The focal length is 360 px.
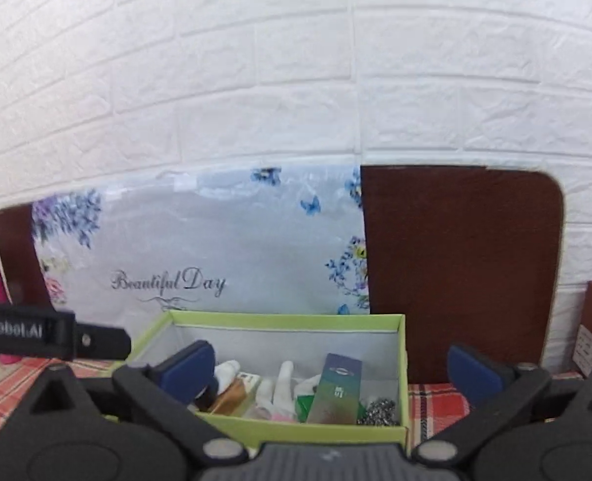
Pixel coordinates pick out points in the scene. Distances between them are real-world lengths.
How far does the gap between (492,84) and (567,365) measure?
35.7 centimetres

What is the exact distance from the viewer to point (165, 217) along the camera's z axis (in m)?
0.393

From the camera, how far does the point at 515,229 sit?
12.35 inches

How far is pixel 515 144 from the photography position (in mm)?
313

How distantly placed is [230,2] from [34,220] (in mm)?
411

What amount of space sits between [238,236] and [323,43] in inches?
8.53

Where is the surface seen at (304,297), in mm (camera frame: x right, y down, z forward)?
(9, 59, 380)

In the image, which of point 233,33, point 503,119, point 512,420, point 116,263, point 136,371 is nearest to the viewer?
point 512,420

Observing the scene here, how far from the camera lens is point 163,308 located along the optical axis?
42.8cm

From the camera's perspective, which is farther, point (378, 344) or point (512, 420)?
point (378, 344)

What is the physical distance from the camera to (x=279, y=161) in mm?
372

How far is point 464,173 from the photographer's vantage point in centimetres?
31.5

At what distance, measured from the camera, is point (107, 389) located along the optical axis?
0.256 feet

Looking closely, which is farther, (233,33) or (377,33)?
(233,33)

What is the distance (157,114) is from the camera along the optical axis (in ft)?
1.276

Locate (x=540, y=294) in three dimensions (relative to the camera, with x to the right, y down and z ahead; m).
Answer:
(0.256, 0.055, 0.321)

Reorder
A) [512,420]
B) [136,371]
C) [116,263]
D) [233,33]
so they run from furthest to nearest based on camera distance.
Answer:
[116,263], [233,33], [136,371], [512,420]

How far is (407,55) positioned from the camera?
0.316 meters

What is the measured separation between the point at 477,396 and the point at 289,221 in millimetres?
284

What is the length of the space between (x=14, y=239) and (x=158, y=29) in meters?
0.412

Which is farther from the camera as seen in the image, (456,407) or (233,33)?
(233,33)

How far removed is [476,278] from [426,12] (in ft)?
0.909

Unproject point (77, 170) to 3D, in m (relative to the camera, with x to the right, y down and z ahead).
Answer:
(-0.303, -0.098, 0.436)
